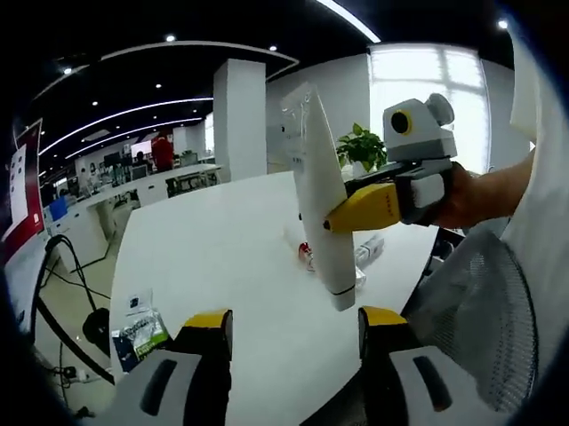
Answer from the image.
(1) Estimate the camera's range to the white table near 213,257. Report lengths in centimetres. Leave out the unit.
Solution: 39.5
(2) Guess how far the spot at 289,352 is from the lens. Report lengths in centimetres. Leave out the unit.
Solution: 19.9
(3) I want to know how far the spot at 367,268 is from the camera. Report lengths in centimetres. Leave out the unit.
Solution: 35.4
(4) Which of these is closer to the viewer: the spot at 230,217 or the spot at 332,98?
Solution: spot at 230,217
(5) The spot at 404,103 or the spot at 253,217: which one is nearer the camera?
Solution: spot at 404,103
(6) I need the actual distance from the white table near 213,257 to the spot at 367,268, not the on-screen one. Report lengths in centimetres. Leave out the unit.
Solution: 33.5
(7) is the spot at 222,114 further away than 100 cm from cam
Answer yes or no.
Solution: Yes.
